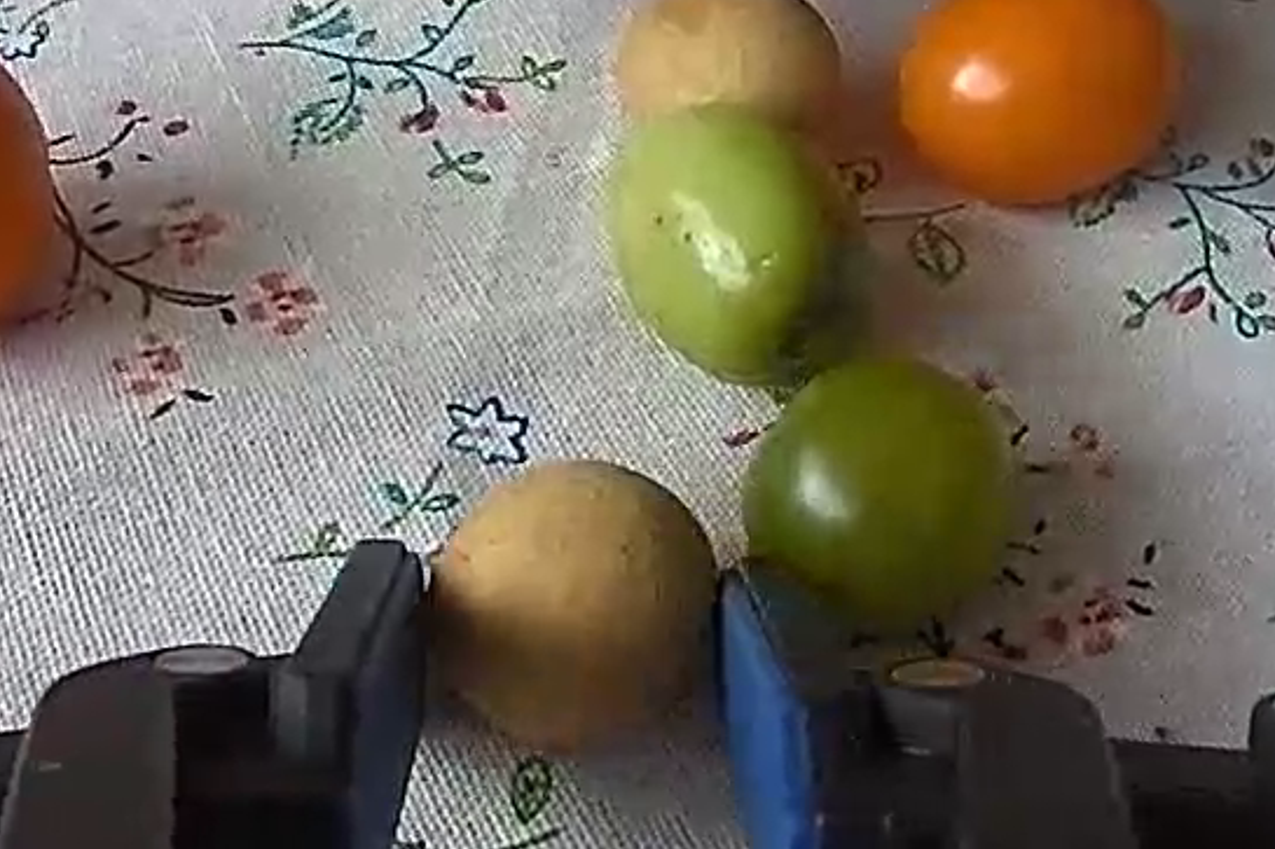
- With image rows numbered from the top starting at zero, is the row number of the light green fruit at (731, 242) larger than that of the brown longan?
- No
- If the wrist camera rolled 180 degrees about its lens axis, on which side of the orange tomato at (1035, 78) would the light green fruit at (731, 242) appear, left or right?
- Right
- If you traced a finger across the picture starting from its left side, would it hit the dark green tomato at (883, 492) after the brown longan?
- Yes
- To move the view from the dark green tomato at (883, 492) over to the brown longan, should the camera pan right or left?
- Left
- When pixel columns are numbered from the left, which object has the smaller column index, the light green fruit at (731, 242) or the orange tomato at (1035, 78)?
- The light green fruit
